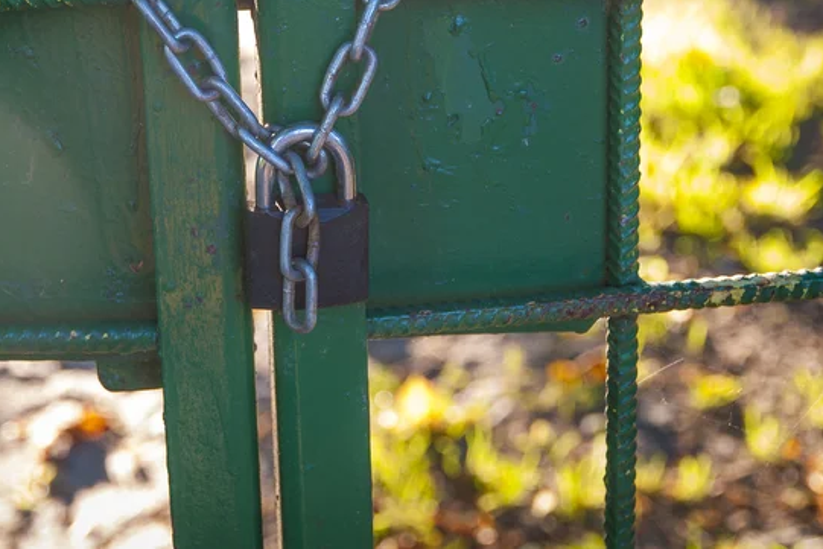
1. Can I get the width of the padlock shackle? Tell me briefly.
Somewhere near 40mm.
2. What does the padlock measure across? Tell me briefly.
Somewhere near 51mm.
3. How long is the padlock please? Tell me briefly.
It measures roughly 76mm.
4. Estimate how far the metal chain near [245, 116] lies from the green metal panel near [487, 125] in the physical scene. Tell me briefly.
Around 123mm, point to point.
